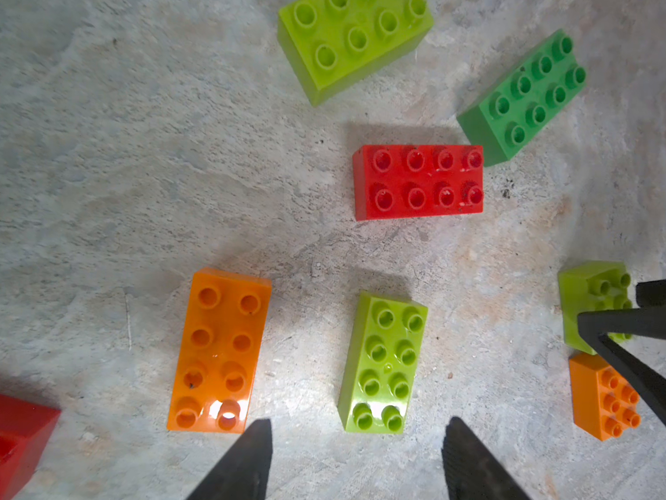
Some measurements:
Would a small move of the gripper to the camera's right take it farther from the orange brick at pixel column 230, row 298?
(A) no (B) yes

B

After turning the picture upside down, would the orange brick at pixel column 230, row 298 end up nearer the bottom edge than the lime brick at pixel column 350, row 27?
(A) yes (B) no

B

Is there more horizontal room between the orange brick at pixel column 230, row 298 and the right edge of the photo than between it and the left edge?
(A) yes (B) no

A

